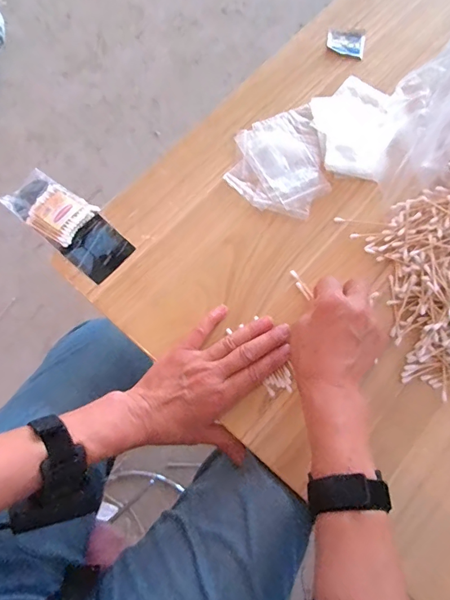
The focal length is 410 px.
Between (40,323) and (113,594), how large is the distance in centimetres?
71.2

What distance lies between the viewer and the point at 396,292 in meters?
0.457

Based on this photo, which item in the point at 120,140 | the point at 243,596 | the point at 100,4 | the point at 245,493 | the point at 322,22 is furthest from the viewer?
the point at 100,4

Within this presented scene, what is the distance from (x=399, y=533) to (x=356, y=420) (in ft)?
0.516

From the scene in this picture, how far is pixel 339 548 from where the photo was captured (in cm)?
27.8

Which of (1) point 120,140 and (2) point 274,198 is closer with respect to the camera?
(2) point 274,198

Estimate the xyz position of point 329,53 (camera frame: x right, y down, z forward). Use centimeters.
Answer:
(14.3, -33.7, 56.5)

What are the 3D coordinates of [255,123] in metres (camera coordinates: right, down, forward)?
(0.038, -0.224, 0.522)

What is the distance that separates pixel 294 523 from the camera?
1.293 ft

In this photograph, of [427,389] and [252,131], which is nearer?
[427,389]

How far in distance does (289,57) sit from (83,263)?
389 mm

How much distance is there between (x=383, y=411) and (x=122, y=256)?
331 millimetres

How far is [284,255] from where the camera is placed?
0.476m

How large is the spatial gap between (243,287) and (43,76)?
3.532ft

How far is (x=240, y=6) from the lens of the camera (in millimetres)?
1287

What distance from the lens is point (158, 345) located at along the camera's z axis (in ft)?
1.444

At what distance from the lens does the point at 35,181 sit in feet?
1.698

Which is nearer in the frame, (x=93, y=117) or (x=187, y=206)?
(x=187, y=206)

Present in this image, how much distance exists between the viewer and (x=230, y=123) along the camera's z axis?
52.6 centimetres

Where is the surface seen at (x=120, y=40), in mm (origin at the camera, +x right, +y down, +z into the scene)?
(-318, -789, 1255)

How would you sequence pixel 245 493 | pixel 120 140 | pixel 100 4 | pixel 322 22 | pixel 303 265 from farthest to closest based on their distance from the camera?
pixel 100 4 → pixel 120 140 → pixel 322 22 → pixel 303 265 → pixel 245 493

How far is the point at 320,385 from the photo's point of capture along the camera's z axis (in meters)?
0.353

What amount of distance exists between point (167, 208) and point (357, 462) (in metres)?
0.338
